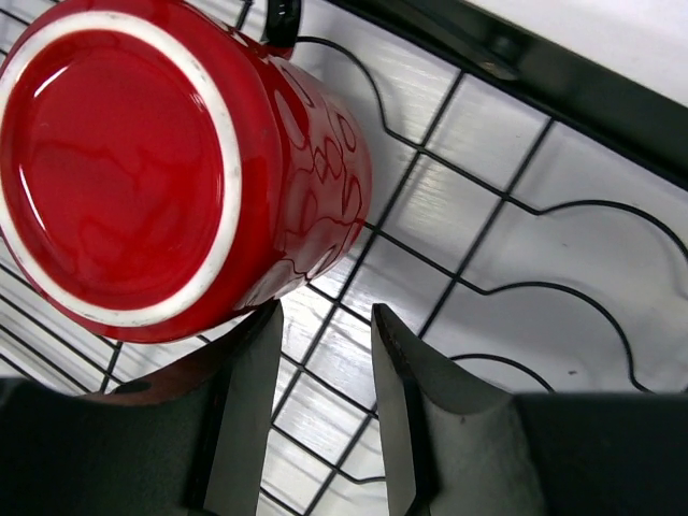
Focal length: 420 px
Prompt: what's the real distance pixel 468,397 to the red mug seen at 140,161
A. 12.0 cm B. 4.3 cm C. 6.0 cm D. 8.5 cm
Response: D. 8.5 cm

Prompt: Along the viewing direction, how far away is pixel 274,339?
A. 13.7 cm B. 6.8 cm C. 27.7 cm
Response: A. 13.7 cm

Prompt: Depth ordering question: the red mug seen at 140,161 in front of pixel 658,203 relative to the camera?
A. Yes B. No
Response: A. Yes

